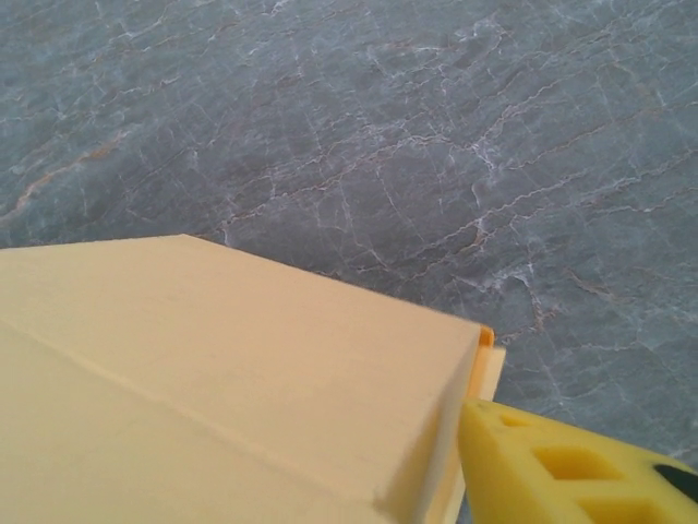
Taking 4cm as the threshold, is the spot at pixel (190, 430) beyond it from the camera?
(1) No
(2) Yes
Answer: 2
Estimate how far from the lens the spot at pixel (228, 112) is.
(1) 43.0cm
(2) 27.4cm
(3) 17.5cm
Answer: 2
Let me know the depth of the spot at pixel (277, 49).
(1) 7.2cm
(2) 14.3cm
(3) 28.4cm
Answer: 3
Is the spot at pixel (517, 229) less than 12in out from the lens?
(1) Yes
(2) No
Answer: 1
